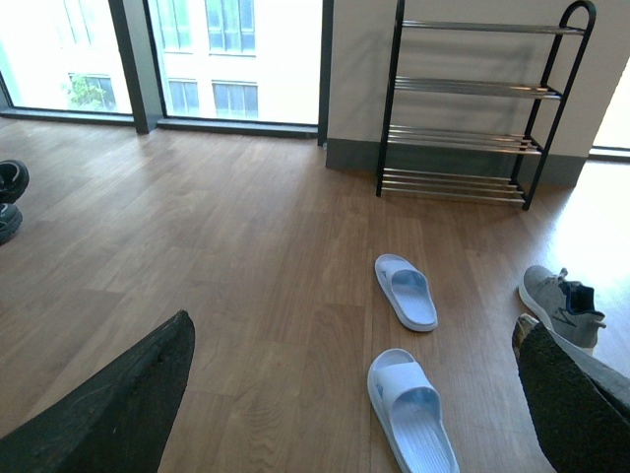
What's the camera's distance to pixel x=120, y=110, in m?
I'd say 2.196m.
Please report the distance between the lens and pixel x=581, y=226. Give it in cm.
Depth: 115.2cm.
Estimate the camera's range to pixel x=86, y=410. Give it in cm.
The depth is 6.5cm.
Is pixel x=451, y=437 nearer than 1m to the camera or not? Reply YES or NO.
YES
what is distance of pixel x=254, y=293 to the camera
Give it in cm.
The depth is 89.3cm.
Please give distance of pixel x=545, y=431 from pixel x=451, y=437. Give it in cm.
Approximately 60.6cm.
